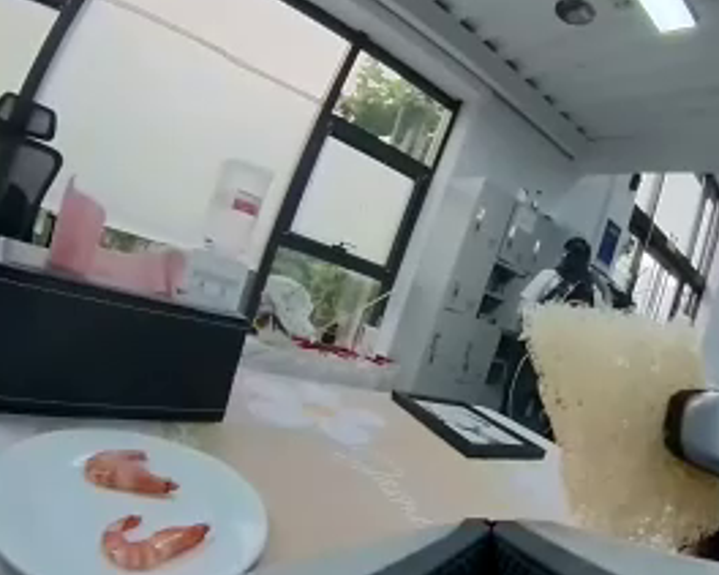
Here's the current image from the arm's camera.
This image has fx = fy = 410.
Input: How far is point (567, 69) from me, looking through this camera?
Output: 8.9 feet
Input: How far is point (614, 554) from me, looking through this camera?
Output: 0.2 feet
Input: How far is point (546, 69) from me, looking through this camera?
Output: 9.3 feet
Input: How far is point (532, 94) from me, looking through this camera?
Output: 10.3 feet
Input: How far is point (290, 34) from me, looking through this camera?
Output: 9.3 feet
